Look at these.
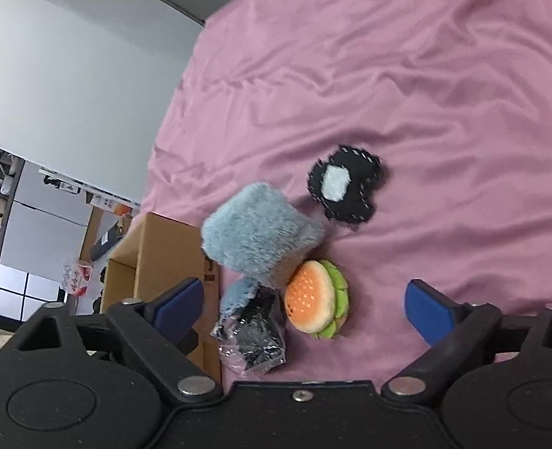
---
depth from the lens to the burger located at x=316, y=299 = 22.6cm
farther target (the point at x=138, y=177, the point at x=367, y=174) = the point at x=138, y=177
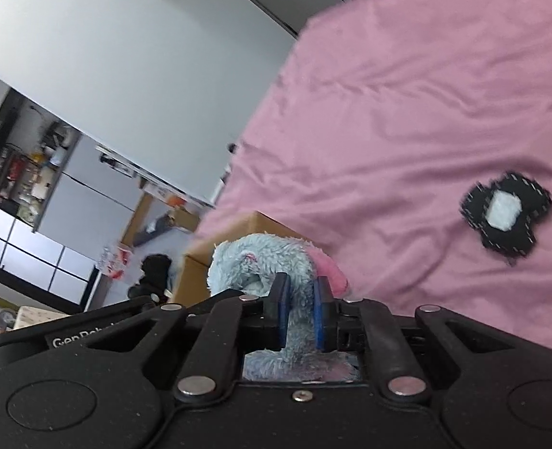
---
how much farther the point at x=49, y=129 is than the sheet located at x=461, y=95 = 193.2cm
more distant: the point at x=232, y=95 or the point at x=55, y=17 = the point at x=232, y=95
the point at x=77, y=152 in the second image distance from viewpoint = 216.6cm
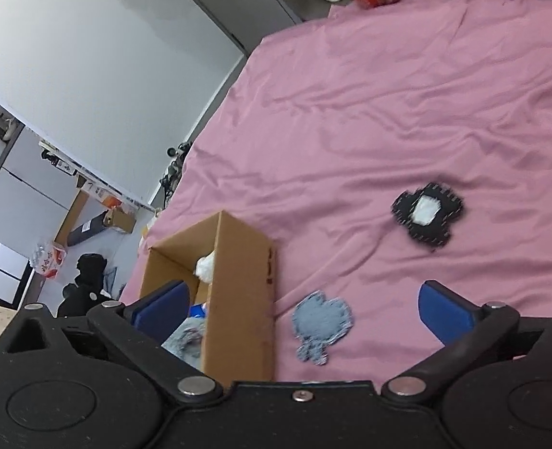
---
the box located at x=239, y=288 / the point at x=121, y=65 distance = 132.9cm
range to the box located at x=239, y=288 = 35.1cm
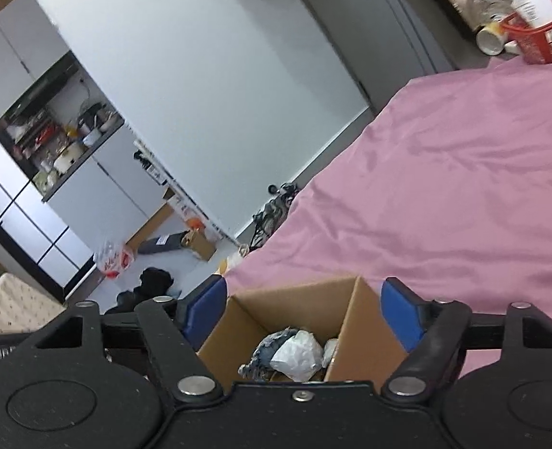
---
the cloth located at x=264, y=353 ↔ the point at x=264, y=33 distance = 134.7cm
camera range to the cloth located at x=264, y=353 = 30.7cm
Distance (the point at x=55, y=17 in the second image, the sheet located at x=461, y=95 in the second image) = 144.1cm
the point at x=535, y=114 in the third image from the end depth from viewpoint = 19.9cm
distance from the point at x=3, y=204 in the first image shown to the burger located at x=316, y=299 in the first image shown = 263.2cm
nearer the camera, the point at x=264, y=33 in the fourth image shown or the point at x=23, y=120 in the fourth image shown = the point at x=264, y=33 in the fourth image shown
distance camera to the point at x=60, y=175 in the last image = 214.6cm
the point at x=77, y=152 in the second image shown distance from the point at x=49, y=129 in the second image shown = 38.7cm
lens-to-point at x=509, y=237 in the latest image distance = 26.4cm
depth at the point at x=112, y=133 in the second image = 128.0cm
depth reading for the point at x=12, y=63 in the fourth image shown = 180.1cm
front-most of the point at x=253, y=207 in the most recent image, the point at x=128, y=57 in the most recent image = the point at x=128, y=57 in the most recent image
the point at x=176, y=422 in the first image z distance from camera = 5.1cm
